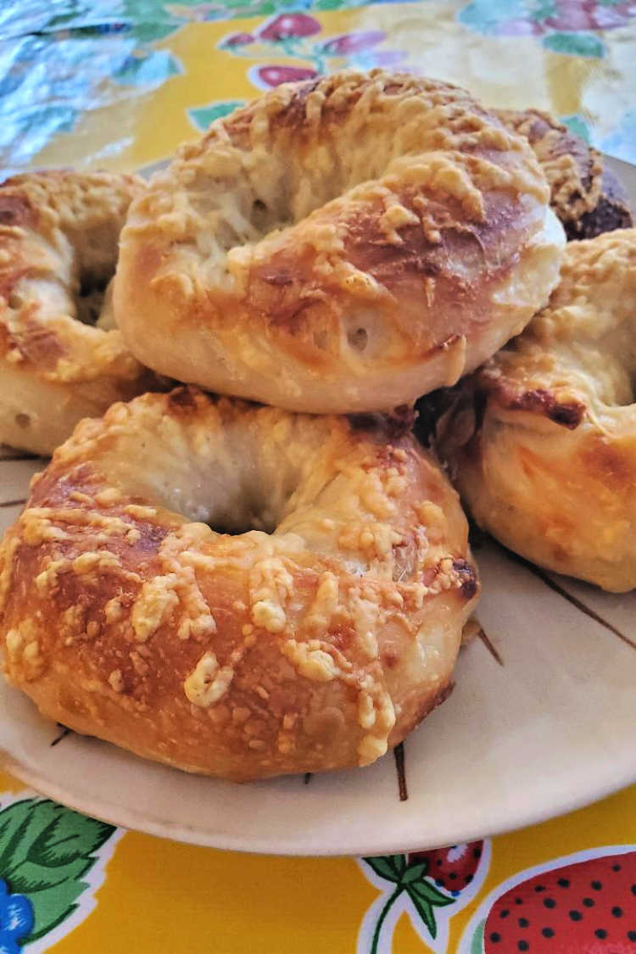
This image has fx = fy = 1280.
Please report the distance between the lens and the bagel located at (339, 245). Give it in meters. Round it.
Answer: 0.29 m
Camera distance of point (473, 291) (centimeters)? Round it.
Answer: 28 cm
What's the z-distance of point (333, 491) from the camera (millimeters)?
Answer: 289 mm
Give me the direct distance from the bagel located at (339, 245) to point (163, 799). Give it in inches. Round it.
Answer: 5 in
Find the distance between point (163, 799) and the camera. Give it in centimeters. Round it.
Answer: 26 cm
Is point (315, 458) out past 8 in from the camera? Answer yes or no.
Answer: yes
